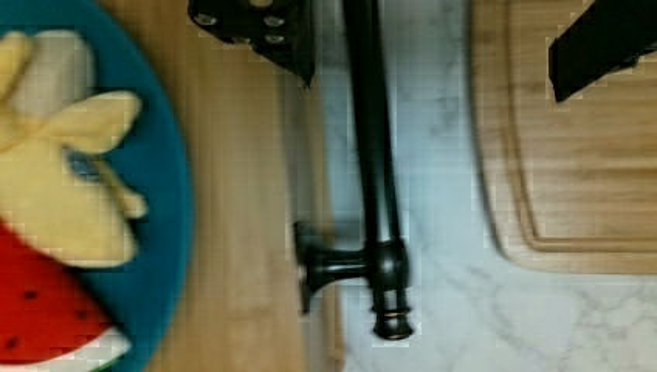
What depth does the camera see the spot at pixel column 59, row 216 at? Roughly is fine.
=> roughly 0.21 meters
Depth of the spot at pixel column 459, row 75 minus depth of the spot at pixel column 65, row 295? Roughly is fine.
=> roughly 0.13 meters
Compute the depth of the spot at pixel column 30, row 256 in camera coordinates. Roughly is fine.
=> roughly 0.21 meters
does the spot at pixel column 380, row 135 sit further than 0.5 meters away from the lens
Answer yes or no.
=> no
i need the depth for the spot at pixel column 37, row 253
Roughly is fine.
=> roughly 0.22 meters
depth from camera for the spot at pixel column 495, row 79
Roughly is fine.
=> roughly 0.33 meters
